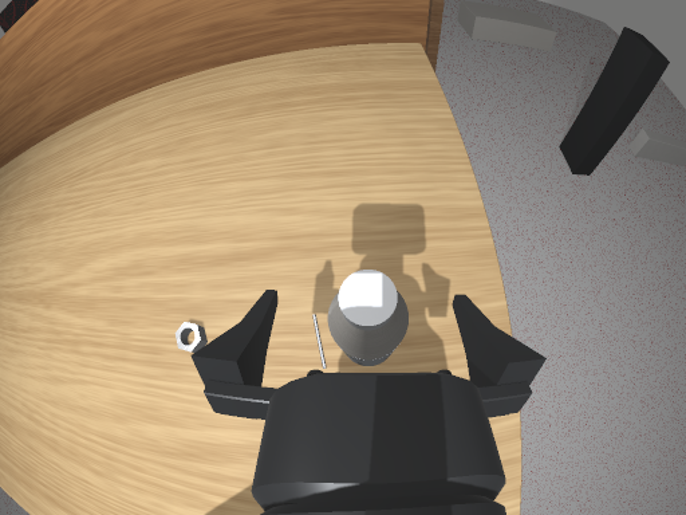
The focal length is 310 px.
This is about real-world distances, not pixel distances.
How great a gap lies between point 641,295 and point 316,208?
189.8cm

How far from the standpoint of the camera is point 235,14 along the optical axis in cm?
44.0

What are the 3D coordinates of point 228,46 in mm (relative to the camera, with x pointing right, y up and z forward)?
(-242, 446, 508)

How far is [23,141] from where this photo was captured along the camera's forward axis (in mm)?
565

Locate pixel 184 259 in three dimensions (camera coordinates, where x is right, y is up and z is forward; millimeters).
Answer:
(-208, -3, 364)

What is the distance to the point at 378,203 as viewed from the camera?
0.371 m

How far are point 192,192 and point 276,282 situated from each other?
203mm

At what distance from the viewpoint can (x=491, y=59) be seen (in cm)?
196.8

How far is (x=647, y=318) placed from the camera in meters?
1.079

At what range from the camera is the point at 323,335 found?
313 millimetres

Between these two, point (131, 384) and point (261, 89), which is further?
point (261, 89)

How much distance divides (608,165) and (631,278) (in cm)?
83.6

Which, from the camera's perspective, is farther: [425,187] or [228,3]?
[228,3]

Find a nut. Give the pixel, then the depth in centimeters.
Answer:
[185,334], 31.7 centimeters

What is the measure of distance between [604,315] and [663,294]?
2.032ft

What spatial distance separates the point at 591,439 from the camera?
2.992 feet

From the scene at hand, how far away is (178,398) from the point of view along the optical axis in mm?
293

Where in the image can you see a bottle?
(367, 310)
